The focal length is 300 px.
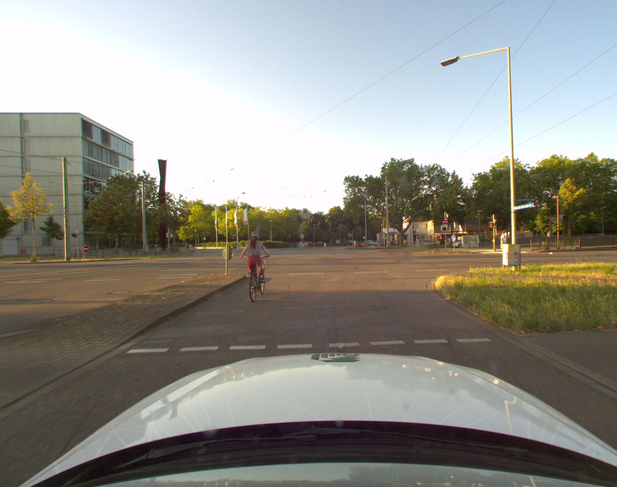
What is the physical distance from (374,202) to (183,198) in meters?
33.4

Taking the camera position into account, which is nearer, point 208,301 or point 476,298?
point 476,298

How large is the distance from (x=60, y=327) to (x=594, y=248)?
33242 millimetres

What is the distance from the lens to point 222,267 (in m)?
17.3

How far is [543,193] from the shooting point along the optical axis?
5115 centimetres

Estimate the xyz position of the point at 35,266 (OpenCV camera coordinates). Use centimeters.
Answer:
(-1810, 153, 2134)

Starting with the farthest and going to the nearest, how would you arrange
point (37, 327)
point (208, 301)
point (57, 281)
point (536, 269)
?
point (57, 281) > point (536, 269) > point (208, 301) > point (37, 327)

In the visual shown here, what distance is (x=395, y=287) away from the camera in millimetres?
9245

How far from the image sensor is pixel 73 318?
5.99m

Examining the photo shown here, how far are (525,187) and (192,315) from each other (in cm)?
5514

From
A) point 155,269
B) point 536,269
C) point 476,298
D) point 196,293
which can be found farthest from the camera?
point 155,269

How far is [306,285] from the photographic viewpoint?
399 inches

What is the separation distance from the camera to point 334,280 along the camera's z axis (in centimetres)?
1137

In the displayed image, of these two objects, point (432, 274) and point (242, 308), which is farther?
point (432, 274)

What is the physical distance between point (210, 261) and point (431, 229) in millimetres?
68115

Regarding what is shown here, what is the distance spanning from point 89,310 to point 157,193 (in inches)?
2498

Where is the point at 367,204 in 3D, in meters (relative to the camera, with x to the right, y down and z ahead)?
(10.97, -7.09, 53.00)

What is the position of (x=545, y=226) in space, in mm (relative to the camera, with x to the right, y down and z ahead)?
(57705, -4018, 67031)

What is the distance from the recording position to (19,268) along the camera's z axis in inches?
781

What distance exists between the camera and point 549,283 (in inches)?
309

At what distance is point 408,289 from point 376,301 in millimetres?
2194

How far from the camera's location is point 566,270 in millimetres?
10733

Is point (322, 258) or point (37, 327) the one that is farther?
point (322, 258)
